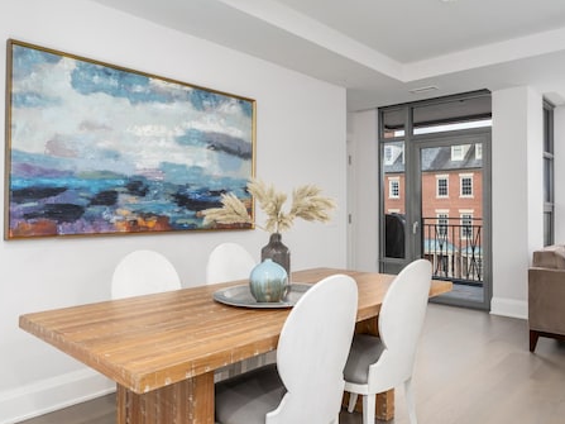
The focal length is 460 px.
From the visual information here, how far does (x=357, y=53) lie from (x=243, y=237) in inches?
75.0

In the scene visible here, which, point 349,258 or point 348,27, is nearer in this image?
point 348,27

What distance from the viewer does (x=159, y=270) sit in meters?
2.55

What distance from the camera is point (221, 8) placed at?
117 inches

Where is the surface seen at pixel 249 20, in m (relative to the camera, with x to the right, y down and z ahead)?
(-0.23, -1.33, 3.17)

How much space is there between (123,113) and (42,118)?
50cm

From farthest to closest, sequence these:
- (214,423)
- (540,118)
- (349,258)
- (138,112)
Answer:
(349,258) > (540,118) > (138,112) > (214,423)

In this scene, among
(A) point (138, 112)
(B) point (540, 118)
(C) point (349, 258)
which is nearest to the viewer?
(A) point (138, 112)

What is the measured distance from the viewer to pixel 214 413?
1.68 m

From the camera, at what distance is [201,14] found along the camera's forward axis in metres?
3.08

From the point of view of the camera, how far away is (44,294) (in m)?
2.77

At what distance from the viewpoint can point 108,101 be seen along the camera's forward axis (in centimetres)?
298

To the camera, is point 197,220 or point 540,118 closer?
point 197,220

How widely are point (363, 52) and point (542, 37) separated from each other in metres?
1.50

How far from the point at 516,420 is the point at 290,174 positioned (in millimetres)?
2618

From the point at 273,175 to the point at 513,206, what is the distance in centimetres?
266

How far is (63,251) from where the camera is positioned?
284 cm

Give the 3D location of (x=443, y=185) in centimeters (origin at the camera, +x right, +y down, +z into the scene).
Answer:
(196, -32, 546)

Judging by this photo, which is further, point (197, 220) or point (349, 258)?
point (349, 258)

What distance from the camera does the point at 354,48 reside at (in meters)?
3.98

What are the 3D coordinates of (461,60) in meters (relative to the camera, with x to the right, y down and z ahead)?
(1.70, -1.43, 4.20)

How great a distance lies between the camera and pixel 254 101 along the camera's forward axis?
153 inches

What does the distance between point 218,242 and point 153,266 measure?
3.81 feet
